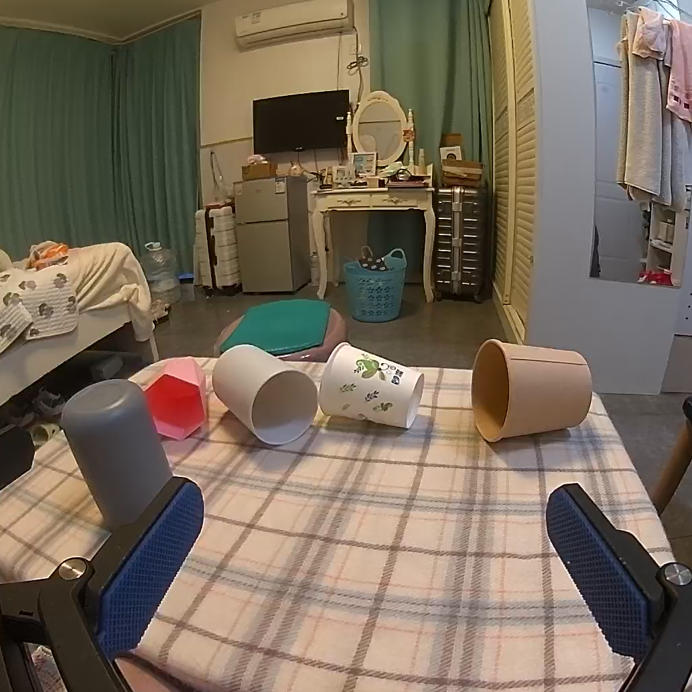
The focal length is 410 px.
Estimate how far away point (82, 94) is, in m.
2.277
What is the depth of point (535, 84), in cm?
105.3
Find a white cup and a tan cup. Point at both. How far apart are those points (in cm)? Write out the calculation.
White cup: pixel (274, 398), depth ≈ 36.8 cm
Tan cup: pixel (524, 388), depth ≈ 31.8 cm
Difference across the image ≈ 21.1 cm
Depth difference = 36.8 − 31.8 = 5.0 cm
Distance = √(difference across the image² + depth difference²) = √(21.1² + 5.0²) = 21.7 cm
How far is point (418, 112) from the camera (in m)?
2.452
